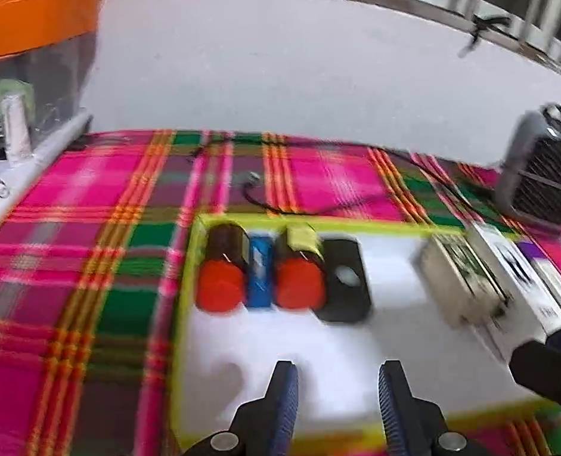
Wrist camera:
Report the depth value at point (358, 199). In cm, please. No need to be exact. Close to 35 centimetres.
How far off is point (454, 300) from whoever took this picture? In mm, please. I'd estimate 218 millimetres.
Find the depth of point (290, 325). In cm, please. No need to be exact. That's 21 centimetres.
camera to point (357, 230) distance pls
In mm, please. It's about 257 millimetres away.
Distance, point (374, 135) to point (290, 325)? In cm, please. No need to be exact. roughly 53 centimetres
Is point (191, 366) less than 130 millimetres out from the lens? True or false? False.
